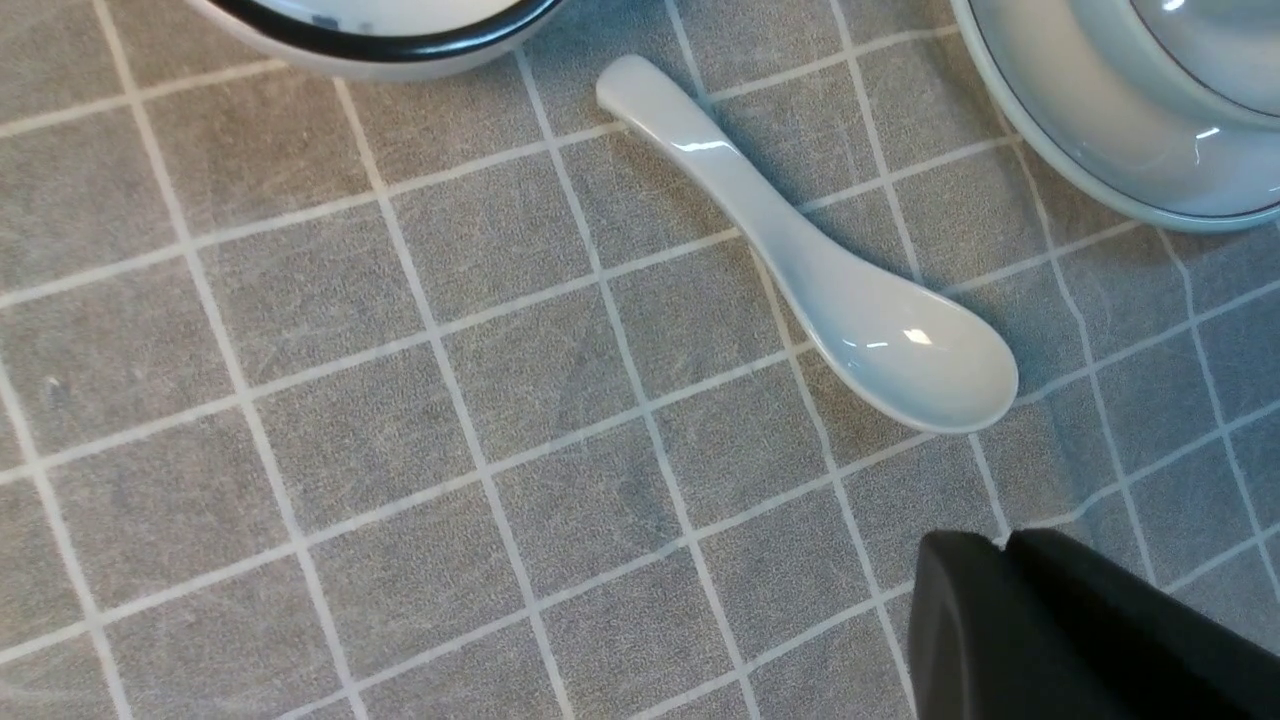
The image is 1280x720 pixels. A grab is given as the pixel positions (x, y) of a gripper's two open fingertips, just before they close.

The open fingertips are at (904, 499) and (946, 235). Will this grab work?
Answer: Yes

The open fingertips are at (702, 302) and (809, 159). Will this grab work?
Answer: Yes

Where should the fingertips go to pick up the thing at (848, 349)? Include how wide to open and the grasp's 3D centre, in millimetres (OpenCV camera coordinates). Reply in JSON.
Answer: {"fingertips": [[737, 312], [819, 197]], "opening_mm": 45, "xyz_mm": [40, -35, 267]}

